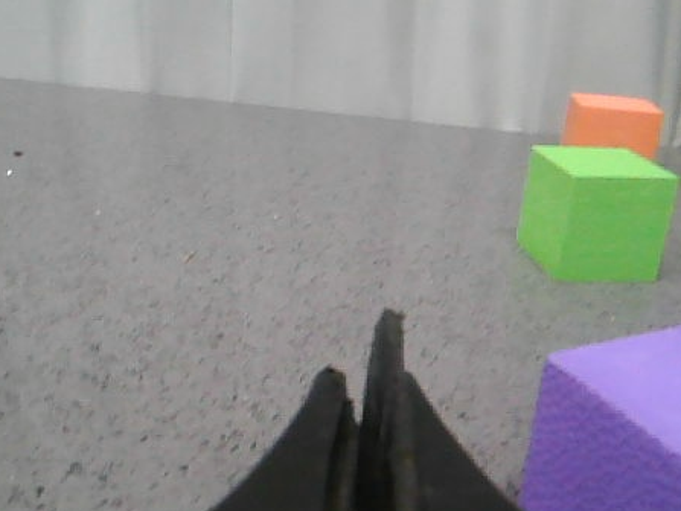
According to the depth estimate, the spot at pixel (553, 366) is 20.7 cm from the camera.
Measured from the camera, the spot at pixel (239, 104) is 75.8 cm away.
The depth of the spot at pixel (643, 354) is 21.4 cm.
